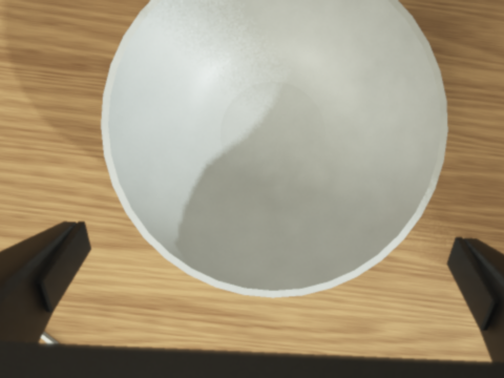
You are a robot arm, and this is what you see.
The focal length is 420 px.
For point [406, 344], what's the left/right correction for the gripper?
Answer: right: 8.0 centimetres
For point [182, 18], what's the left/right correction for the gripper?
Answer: left: 4.4 centimetres
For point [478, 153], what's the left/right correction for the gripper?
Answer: right: 11.8 centimetres
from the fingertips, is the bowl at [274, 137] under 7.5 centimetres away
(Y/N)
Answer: N
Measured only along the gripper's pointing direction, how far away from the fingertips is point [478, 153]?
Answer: about 14.0 centimetres
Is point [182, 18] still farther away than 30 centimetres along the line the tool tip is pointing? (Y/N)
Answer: N
